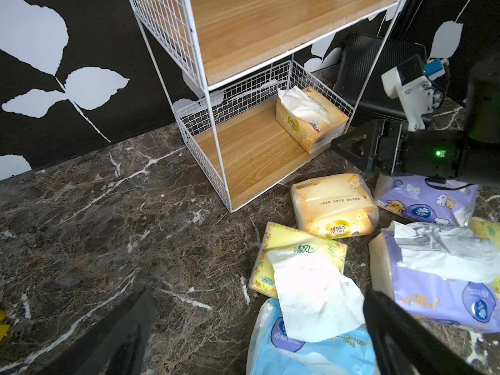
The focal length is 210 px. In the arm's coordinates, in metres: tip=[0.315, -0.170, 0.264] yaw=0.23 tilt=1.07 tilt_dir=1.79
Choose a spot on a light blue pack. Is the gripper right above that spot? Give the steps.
Light blue pack: pixel (278, 354)
Spot straight below the gripper: (258, 323)
Error right in the image ≈ 0.023 m
Error up in the image ≈ -0.028 m
Image right, in the arm's axes = (cos(yaw), sin(yaw)) = (cos(0.23), sin(0.23)) = (0.974, 0.228)
Image up, in the arm's axes = (-sin(yaw), cos(yaw)) = (-0.228, 0.974)
Move = error right × image right + error up × image up = 0.023 × (0.974, 0.228) + (-0.028) × (-0.228, 0.974) = (0.029, -0.022) m
Goal = tip + move = (0.315, -0.170) + (0.029, -0.022) = (0.344, -0.192) m
Distance to move = √(0.029² + (-0.022)²) = 0.036 m
Lined up (within 0.02 m)? 0.036 ≥ 0.02, so no
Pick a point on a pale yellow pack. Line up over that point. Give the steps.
Pale yellow pack: pixel (314, 136)
Spot straight below the gripper: (258, 323)
Error right in the image ≈ 0.105 m
Error up in the image ≈ 0.286 m
Image right, in the arm's axes = (cos(yaw), sin(yaw)) = (cos(0.23), sin(0.23)) = (0.974, 0.228)
Image up, in the arm's axes = (-sin(yaw), cos(yaw)) = (-0.228, 0.974)
Move = error right × image right + error up × image up = 0.105 × (0.974, 0.228) + 0.286 × (-0.228, 0.974) = (0.037, 0.303) m
Goal = tip + move = (0.315, -0.170) + (0.037, 0.303) = (0.352, 0.133) m
Distance to move = √(0.037² + 0.303²) = 0.305 m
Lined up already (within 0.02 m)? 0.305 ≥ 0.02, so no
